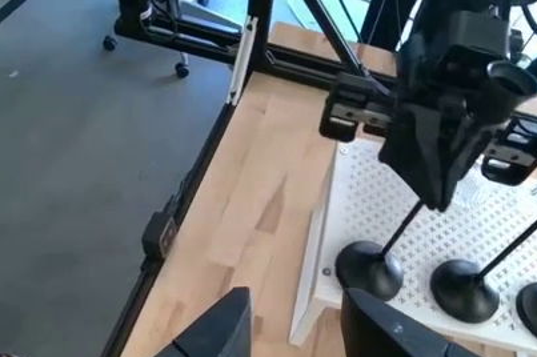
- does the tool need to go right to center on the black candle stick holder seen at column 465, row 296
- yes
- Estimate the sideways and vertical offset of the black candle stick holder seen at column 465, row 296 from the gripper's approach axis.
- right by 0.186 m / down by 0.151 m
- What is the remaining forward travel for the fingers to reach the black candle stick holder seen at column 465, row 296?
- 0.273 m
